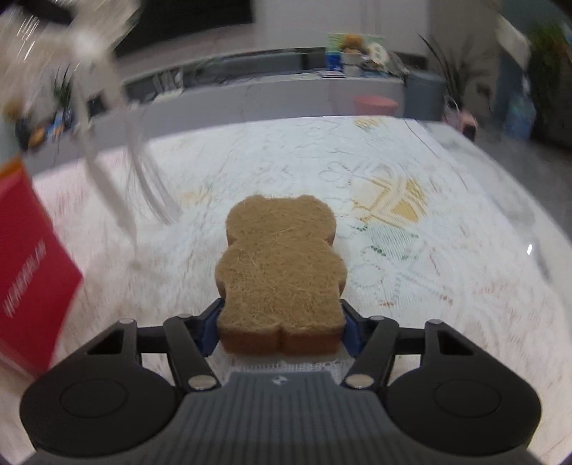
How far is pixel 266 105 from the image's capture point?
1.374 meters

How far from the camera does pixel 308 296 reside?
4.40 inches

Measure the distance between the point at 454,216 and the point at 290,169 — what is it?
178 mm

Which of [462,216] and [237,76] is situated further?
[237,76]

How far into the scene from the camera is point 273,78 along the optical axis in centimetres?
134.6

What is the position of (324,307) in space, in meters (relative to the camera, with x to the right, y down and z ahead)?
(0.017, 0.027, 0.107)

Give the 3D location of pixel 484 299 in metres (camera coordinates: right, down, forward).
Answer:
(0.142, 0.041, 0.147)

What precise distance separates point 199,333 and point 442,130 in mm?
476

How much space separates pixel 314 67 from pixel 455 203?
1.625 m

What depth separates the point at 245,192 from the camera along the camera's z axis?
26.0 centimetres

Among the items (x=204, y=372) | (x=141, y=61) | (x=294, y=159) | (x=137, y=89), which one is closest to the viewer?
(x=204, y=372)

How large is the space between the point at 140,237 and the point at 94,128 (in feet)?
5.724

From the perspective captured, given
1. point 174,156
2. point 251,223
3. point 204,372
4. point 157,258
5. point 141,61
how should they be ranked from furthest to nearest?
1. point 141,61
2. point 174,156
3. point 157,258
4. point 251,223
5. point 204,372

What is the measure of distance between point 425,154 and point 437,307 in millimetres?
236

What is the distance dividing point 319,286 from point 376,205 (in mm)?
143

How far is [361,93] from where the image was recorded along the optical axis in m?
1.311

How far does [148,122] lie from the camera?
4.537ft

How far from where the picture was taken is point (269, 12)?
1.160m

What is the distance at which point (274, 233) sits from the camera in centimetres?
14.2

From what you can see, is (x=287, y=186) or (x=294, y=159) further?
(x=294, y=159)

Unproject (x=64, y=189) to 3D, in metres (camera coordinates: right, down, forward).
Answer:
(-0.376, -0.090, 0.344)

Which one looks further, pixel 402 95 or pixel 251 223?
pixel 402 95

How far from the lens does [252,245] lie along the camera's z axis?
135mm
